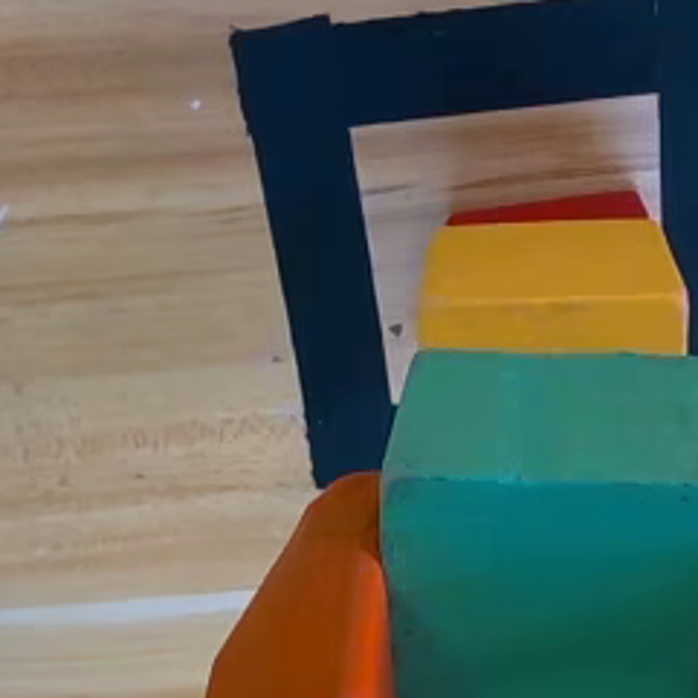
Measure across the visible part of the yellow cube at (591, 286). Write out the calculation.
Real size ~ 3.8 cm
Edge pixels: (424, 286), (682, 286)
Size in the image = 682 - 424 = 258 px
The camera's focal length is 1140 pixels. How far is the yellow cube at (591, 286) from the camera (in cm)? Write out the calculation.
Depth = focal length * real size / size in the image = 1140 * 3.8 / 258 = 16.8 cm
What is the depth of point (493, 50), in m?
0.223
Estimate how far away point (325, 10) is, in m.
0.219
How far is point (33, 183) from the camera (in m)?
0.235
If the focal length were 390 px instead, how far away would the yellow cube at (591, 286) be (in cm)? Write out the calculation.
Depth = focal length * real size / size in the image = 390 * 3.8 / 258 = 5.7 cm
